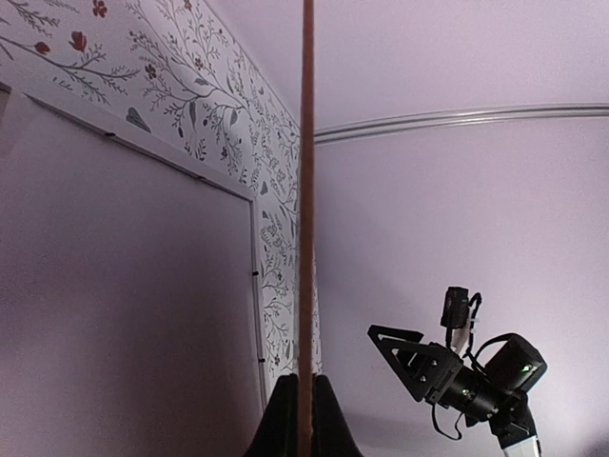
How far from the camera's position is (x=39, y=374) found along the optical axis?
118mm

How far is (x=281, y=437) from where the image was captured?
0.06 metres

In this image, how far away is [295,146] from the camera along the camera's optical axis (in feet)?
2.17

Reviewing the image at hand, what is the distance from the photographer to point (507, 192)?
66.9 cm

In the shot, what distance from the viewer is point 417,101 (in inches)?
26.42

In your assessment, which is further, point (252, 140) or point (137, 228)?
point (252, 140)

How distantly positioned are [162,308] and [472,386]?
36.4cm

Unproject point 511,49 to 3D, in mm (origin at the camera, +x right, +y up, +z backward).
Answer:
(395, 327, -461)

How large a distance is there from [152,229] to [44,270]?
10.1 centimetres

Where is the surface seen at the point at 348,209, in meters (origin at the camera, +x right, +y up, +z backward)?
(0.112, 0.034, -0.768)

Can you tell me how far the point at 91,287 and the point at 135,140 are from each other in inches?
4.23

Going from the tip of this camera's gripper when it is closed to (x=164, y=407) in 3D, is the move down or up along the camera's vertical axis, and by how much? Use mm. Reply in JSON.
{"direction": "down", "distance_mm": 89}

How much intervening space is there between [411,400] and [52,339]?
733 mm

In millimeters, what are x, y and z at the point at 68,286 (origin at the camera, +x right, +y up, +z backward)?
(-133, -35, -150)

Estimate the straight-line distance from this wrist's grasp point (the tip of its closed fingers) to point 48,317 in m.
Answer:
0.14

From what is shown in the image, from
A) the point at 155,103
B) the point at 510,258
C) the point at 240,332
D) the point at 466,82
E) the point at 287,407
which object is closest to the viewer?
the point at 287,407

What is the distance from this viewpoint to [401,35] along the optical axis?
0.45 meters

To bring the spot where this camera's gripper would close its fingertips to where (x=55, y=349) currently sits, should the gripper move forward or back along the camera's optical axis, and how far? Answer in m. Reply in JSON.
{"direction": "forward", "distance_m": 0.039}

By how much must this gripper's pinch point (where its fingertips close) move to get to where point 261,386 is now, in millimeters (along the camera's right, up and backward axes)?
(-51, -151, -277)

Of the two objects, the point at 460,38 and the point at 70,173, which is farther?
the point at 460,38

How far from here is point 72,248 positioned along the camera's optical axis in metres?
0.16

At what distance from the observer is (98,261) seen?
0.17 metres

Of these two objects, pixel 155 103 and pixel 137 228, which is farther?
pixel 155 103

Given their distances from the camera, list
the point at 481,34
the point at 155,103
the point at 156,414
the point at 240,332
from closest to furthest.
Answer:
the point at 156,414 < the point at 155,103 < the point at 240,332 < the point at 481,34

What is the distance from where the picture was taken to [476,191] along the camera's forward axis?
2.271ft

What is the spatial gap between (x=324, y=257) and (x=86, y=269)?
2.049 ft

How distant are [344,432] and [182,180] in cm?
25.7
